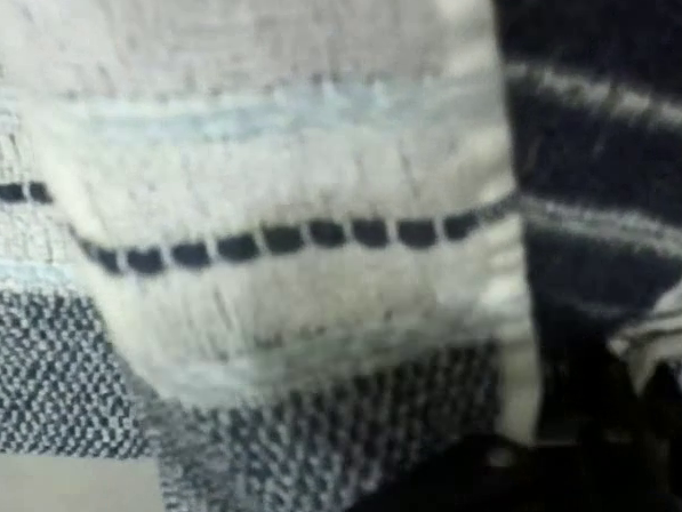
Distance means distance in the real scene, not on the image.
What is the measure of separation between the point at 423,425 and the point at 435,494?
1.37 inches

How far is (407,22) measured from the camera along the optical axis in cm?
11.5

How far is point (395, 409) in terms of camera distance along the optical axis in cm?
14.2

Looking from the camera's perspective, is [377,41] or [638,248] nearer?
[377,41]

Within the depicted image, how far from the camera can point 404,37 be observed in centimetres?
11.6

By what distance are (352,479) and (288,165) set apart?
0.059 meters

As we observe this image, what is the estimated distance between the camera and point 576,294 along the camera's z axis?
0.143m

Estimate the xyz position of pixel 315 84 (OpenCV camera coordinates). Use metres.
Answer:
(-0.003, -0.023, 0.117)

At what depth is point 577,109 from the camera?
0.129 meters

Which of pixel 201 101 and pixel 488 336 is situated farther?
pixel 488 336

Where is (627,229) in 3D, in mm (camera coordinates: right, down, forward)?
(49, -5, 139)

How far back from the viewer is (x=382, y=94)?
119mm

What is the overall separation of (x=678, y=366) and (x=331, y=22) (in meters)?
0.100

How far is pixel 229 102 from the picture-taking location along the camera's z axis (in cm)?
11.7

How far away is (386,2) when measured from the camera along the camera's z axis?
0.370ft

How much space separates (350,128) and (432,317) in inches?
1.35

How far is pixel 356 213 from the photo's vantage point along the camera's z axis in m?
0.126

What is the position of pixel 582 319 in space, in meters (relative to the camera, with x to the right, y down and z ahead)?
(0.043, 0.011, 0.146)

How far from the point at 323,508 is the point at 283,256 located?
5.0 cm

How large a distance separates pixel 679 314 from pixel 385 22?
76mm
